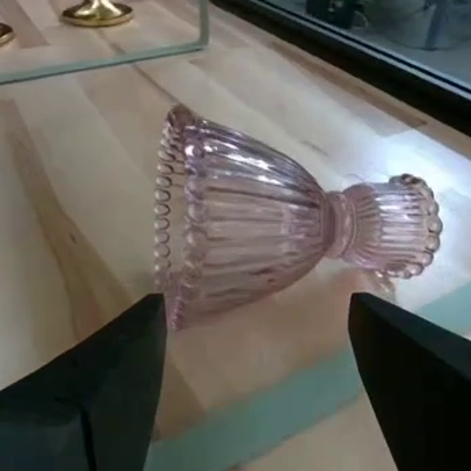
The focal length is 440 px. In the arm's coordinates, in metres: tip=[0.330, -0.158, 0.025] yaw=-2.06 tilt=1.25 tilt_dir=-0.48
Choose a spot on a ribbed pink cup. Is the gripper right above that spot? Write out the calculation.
Ribbed pink cup: at (250, 221)
Where the gripper would land: (262, 397)
Error right in the image ≈ -0.004 m
Error up in the image ≈ 0.029 m
Image right, in the arm's axes = (cos(yaw), sin(yaw)) = (cos(-2.06), sin(-2.06)) = (-0.470, -0.883)
Image up, in the arm's axes = (-sin(yaw), cos(yaw)) = (0.883, -0.470)
Move = error right · image right + error up · image up = -0.004 · (-0.470, -0.883) + 0.029 · (0.883, -0.470) = (0.027, -0.010) m
New position = tip + move = (0.330, -0.158) + (0.027, -0.010) = (0.357, -0.168) m
Distance to move = √(0.027² + (-0.010)²) = 0.029 m
Lined up (within 0.02 m)? 0.029 ≥ 0.02, so no
